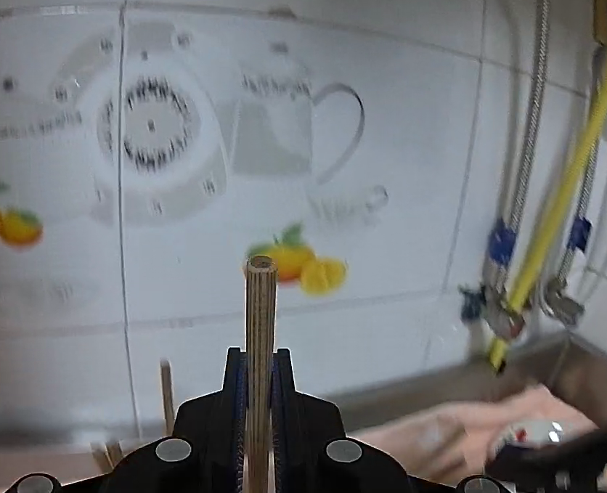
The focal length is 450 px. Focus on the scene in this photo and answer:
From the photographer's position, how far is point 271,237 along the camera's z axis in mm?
370

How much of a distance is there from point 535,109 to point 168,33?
34.1 cm

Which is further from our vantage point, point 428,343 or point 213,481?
point 428,343

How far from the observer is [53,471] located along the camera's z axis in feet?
1.084

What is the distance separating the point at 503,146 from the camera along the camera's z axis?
0.445m

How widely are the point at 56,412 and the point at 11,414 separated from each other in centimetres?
4.4

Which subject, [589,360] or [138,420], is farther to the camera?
[589,360]

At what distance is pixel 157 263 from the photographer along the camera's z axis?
337 mm

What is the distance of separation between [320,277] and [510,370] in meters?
0.353

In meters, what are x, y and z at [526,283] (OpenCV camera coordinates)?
(0.281, 0.045, 0.514)

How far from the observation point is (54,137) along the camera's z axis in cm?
27.1

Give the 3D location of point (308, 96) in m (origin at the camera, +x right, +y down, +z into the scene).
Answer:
(0.006, -0.118, 0.340)

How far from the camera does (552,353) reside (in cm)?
61.2

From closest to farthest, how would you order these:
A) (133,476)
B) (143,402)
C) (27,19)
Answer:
(133,476), (27,19), (143,402)

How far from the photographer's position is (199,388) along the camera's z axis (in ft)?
1.302

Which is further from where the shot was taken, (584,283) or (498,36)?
(584,283)

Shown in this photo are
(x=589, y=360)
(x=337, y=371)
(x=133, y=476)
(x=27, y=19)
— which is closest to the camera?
(x=133, y=476)

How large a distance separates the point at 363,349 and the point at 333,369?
38mm

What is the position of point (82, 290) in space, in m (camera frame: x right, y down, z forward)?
(-0.172, 0.035, 0.319)

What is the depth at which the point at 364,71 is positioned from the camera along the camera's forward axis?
35.1cm

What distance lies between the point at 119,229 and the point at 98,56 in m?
0.130

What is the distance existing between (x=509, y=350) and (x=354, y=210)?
35.6 cm

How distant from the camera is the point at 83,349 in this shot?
1.099 feet
